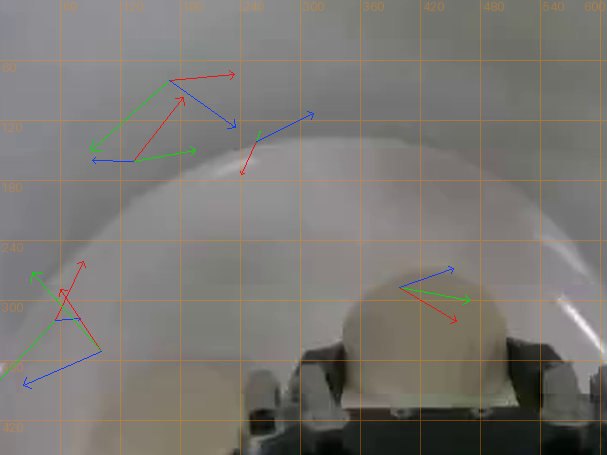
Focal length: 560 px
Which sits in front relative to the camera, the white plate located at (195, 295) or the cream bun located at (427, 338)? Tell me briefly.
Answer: Looks like the cream bun.
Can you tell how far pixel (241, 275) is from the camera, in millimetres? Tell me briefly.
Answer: Pixel (241, 275) sits about 268 mm away.
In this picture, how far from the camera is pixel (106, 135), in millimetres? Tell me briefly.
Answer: 270 mm.
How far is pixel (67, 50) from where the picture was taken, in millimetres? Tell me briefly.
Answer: Estimated at 268 mm.
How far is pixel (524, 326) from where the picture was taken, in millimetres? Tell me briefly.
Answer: Depth: 272 mm.
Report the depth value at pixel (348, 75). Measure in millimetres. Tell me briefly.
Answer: Depth: 272 mm.
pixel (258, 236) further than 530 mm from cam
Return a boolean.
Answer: False
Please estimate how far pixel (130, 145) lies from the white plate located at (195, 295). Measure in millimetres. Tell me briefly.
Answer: It comes to 75 mm.
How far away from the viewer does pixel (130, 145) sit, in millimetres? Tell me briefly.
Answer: Its depth is about 270 mm.
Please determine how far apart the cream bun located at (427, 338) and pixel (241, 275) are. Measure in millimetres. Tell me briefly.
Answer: ~114 mm
